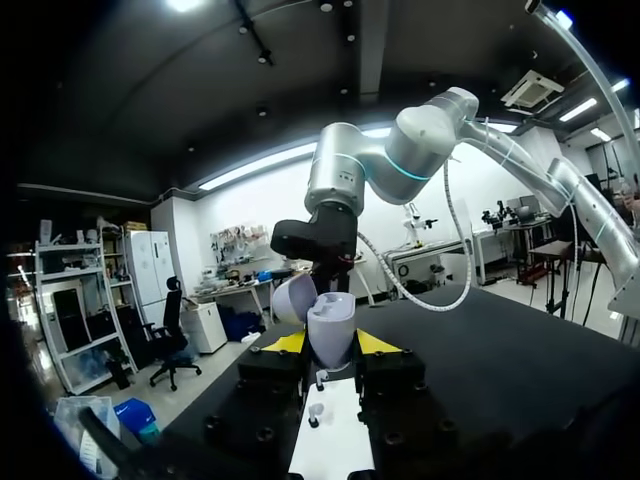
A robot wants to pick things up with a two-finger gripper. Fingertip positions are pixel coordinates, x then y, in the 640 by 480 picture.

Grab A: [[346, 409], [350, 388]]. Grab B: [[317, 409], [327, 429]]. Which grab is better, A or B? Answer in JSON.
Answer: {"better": "B", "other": "misses"}

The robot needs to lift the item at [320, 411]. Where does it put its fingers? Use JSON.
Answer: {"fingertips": [[292, 422], [345, 414]]}

